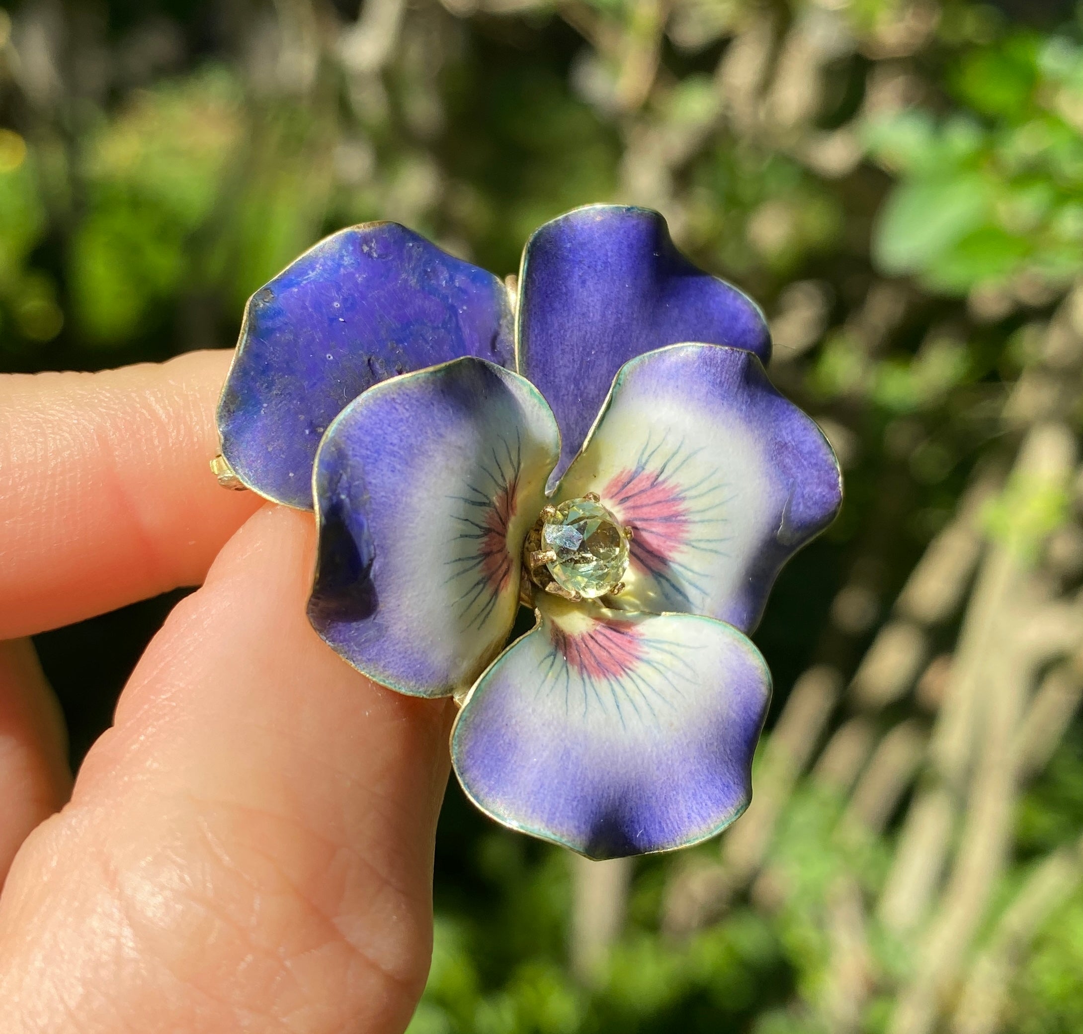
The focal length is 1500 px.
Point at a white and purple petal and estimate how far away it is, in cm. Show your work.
Location: (429, 520)
Opposite edges: (386, 683), (471, 358)
Size in the image = sqrt((471 - 386)**2 + (683 - 358)**2) = 336 px
Real size ~ 2.0 cm
Depth = focal length * real size / size in the image = 1500 * 2.0 / 336 = 8.9 cm
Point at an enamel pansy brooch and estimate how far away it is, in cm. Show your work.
Location: (541, 509)
Opposite edges: (356, 227), (735, 812)
Size in the image = sqrt((735 - 356)**2 + (812 - 227)**2) = 697 px
Real size ~ 4.3 cm
Depth = focal length * real size / size in the image = 1500 * 4.3 / 697 = 9.3 cm
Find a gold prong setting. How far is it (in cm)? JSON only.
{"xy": [576, 551], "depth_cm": 9.3}
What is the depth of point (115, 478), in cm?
11.3
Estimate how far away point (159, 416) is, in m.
0.114
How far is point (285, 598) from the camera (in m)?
0.099
